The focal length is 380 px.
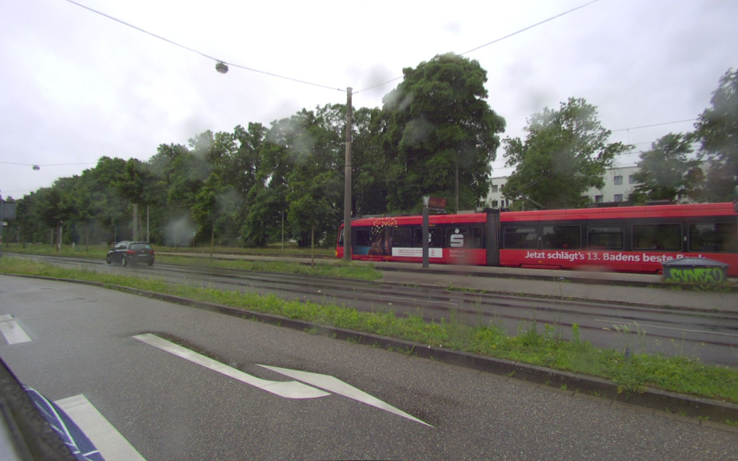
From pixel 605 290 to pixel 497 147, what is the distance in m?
26.0

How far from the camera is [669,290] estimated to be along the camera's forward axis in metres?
12.0

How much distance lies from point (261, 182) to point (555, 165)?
4114 centimetres

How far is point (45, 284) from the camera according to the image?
41.8 feet

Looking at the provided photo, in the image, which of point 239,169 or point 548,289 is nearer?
point 548,289

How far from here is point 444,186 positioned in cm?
3606

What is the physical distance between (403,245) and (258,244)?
29790 mm

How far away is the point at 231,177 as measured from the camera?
54969 mm

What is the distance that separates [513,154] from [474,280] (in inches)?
1848

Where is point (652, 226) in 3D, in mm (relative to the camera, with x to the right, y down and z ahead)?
(13133, -133, 17393)

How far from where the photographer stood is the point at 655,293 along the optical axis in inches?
447

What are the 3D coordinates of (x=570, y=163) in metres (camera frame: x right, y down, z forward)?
(21.71, -6.76, 40.19)

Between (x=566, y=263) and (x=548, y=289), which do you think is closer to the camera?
(x=548, y=289)

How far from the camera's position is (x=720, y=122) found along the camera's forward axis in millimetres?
37391

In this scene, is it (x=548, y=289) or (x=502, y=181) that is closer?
(x=548, y=289)

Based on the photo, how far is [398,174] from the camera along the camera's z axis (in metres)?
35.4

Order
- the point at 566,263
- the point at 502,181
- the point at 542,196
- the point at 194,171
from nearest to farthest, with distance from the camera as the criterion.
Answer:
the point at 566,263 → the point at 542,196 → the point at 194,171 → the point at 502,181

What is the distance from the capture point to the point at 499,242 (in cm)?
2188

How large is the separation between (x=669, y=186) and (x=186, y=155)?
7343 centimetres

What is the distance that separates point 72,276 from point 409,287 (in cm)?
1246

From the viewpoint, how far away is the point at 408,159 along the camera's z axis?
3510cm

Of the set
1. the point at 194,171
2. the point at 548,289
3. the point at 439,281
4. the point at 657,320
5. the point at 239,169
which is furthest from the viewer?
the point at 194,171

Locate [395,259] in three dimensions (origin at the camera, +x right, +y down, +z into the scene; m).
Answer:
(2.19, 2.00, 26.34)
